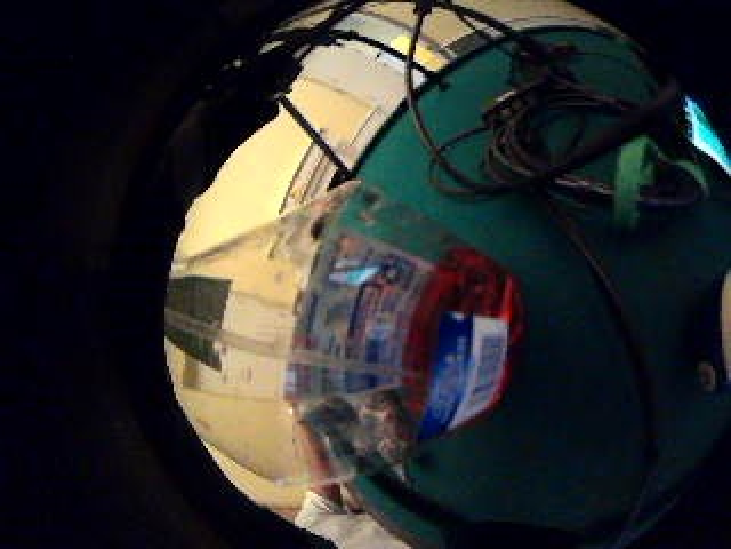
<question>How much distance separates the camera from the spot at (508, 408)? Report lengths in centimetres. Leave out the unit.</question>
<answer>10.2</answer>
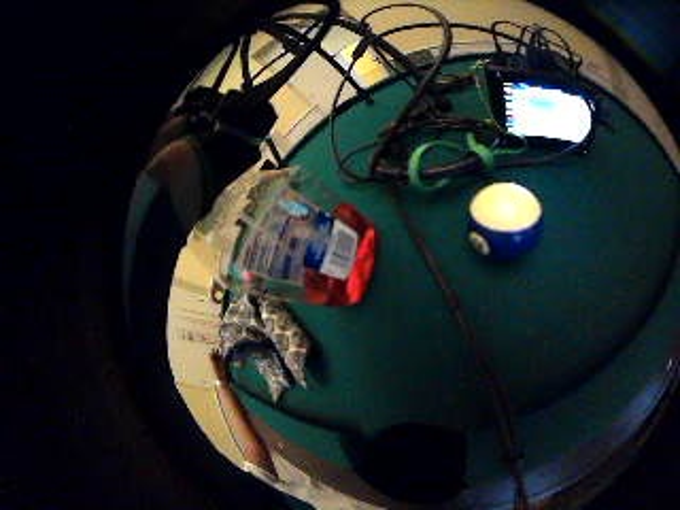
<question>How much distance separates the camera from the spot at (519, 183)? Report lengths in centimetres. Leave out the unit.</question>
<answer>13.6</answer>
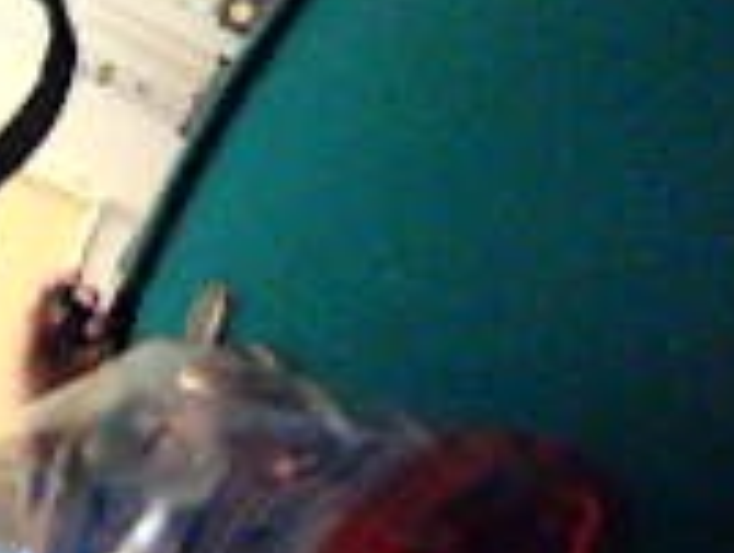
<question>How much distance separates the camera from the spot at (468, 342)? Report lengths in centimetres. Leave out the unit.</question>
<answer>16.8</answer>
